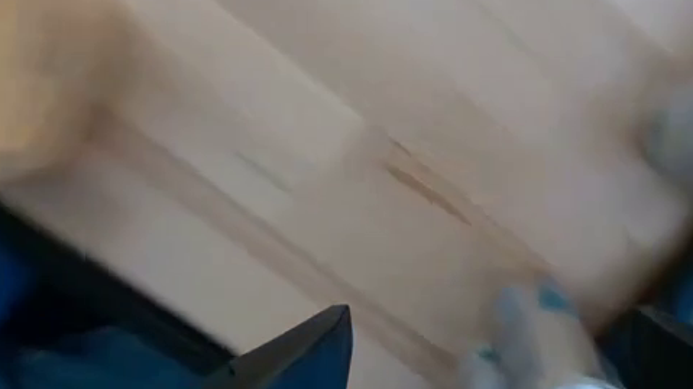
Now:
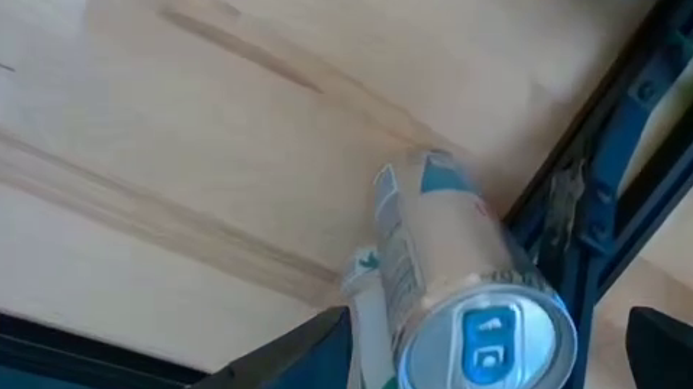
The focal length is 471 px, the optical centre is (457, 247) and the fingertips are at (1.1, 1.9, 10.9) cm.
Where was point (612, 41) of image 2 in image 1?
[691, 217]
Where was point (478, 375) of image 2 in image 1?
out of view
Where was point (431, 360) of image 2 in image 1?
out of view
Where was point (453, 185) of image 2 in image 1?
[559, 305]
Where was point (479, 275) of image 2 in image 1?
[578, 372]
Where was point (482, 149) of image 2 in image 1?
[579, 276]
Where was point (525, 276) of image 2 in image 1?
[610, 379]
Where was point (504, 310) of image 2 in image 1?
out of view
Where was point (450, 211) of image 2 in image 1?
[558, 325]
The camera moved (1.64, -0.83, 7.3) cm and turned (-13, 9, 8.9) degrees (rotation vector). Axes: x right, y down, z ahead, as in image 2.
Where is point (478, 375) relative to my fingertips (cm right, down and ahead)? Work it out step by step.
Match in image 1: out of view, so can't triangulate
Depth ≈ 14.6 cm
Right of the camera = (x - centre x) · depth / focal length = (478 - 457) · 14.6 / 471 = 0.7 cm
Down from the camera = (y - centre y) · depth / focal length = (375 - 247) · 14.6 / 471 = 4.0 cm
From the fingertips = (right, down, depth) - fingertips = (0.7, 4.0, 14.6) - (1.1, 1.9, 10.9) = (-0.4, 2.1, 3.7) cm
Would closing now pinch that exact spot? no
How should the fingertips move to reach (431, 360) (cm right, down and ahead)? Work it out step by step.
Match in image 1: out of view, so can't triangulate
Depth ≈ 13.9 cm
Right of the camera = (x - centre x) · depth / focal length = (431 - 457) · 13.9 / 471 = -0.8 cm
Down from the camera = (y - centre y) · depth / focal length = (360 - 247) · 13.9 / 471 = 3.3 cm
From the fingertips = (right, down, depth) - fingertips = (-0.8, 3.3, 13.9) - (1.1, 1.9, 10.9) = (-1.9, 1.4, 3.0) cm
Would closing now pinch that exact spot? no
